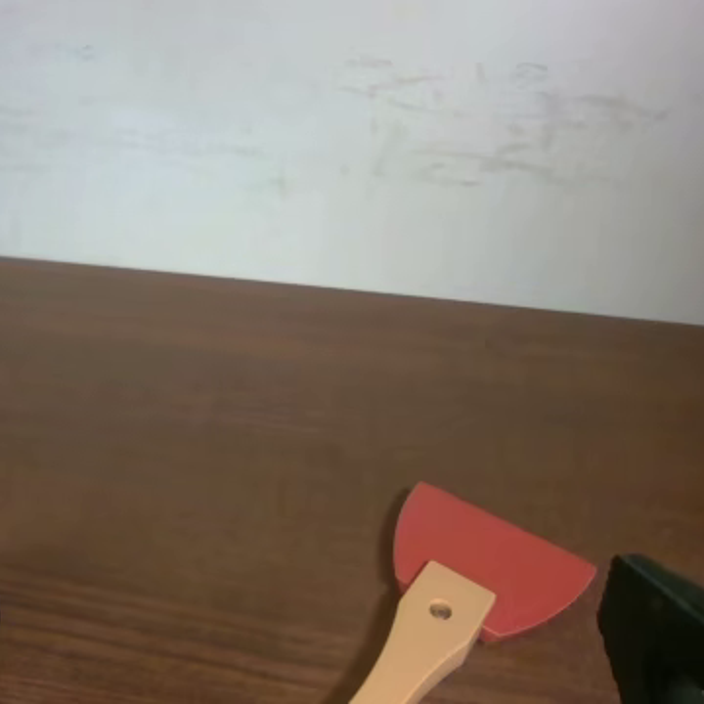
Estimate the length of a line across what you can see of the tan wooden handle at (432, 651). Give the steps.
Real span ~ 3.1 cm
Opposite edges: (391, 631), (459, 665)
Span in the image = sqrt((459 - 391)**2 + (665 - 631)**2) = 76 px
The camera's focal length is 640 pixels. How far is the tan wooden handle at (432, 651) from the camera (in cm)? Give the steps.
Depth = focal length * real span / span in the image = 640 * 3.1 / 76 = 26.1 cm
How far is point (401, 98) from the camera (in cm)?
54.5
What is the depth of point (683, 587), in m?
0.08
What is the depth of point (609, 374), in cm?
51.3
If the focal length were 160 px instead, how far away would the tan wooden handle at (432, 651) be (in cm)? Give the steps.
Depth = focal length * real span / span in the image = 160 * 3.1 / 76 = 6.5 cm
